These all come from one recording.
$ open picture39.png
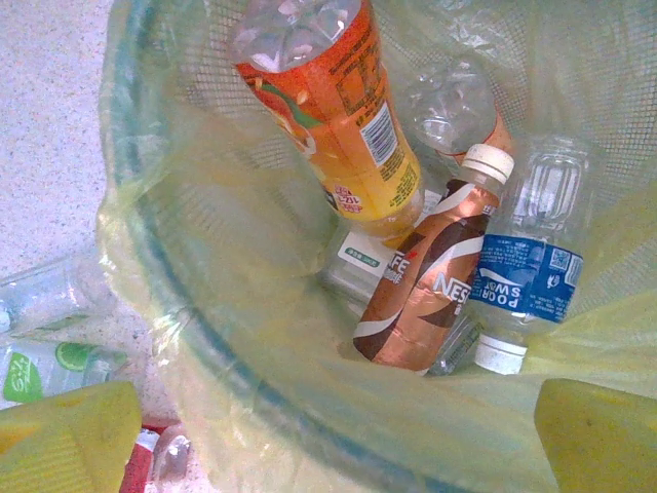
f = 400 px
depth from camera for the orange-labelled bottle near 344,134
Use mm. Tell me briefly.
Roughly 187mm.

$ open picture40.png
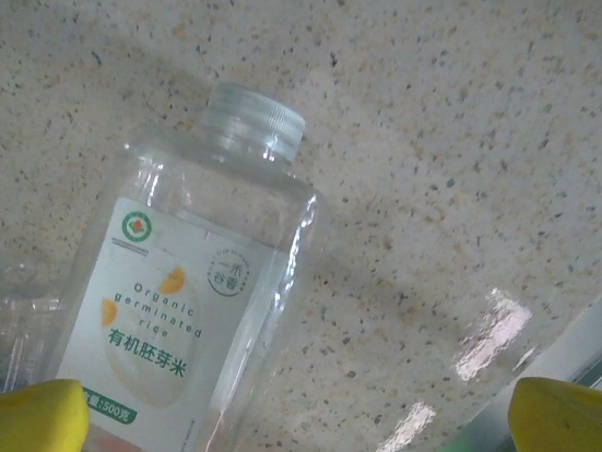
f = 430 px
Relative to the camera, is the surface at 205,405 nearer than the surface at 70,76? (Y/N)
Y

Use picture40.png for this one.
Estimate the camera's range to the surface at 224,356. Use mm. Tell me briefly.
About 152mm.

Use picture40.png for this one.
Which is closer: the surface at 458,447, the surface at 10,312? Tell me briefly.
The surface at 458,447, it seems.

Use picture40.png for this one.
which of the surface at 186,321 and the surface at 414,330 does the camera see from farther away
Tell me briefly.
That would be the surface at 414,330.

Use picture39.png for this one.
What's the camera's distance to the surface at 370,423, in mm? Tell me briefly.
Depth: 95mm.

